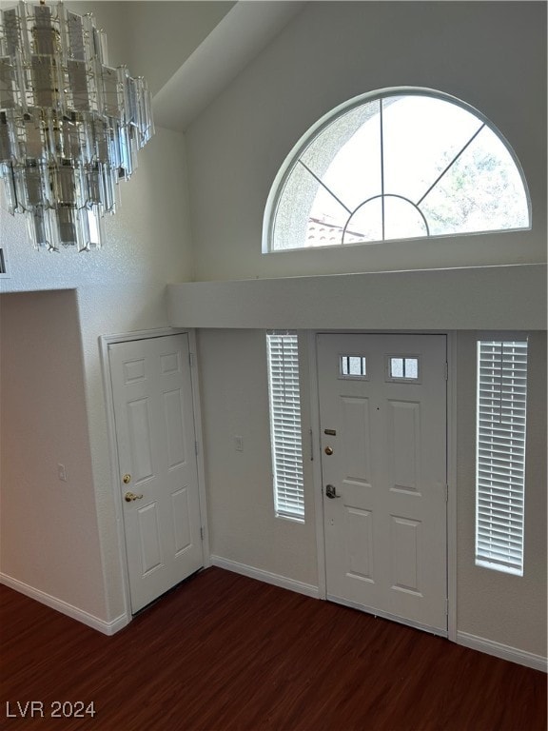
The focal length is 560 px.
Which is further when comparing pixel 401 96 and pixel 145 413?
pixel 145 413

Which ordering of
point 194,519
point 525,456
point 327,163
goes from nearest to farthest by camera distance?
point 525,456 < point 327,163 < point 194,519

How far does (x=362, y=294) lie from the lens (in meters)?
3.41

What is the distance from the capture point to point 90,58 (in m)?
1.81

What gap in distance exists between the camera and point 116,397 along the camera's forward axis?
396cm

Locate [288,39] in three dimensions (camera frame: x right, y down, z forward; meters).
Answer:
(0.10, -2.20, 3.77)

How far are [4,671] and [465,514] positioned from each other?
322cm

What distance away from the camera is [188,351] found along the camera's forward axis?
455 cm

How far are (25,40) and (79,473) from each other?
2904 mm

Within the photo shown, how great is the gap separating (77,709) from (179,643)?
2.51 feet

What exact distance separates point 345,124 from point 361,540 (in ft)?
9.54

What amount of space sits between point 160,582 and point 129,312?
2135mm

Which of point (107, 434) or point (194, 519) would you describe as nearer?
point (107, 434)

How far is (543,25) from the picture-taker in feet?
9.55

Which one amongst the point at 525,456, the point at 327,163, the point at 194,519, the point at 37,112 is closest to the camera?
the point at 37,112

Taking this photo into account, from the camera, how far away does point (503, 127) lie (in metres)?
3.12

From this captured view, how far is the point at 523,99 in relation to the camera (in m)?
3.03

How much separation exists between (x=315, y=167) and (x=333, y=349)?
1.28m

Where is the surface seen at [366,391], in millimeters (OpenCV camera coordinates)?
(637, 180, 3828)

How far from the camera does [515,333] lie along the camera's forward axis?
3195 millimetres

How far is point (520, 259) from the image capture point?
3.15 meters

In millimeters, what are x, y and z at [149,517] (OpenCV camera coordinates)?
(-954, 1166, 4285)
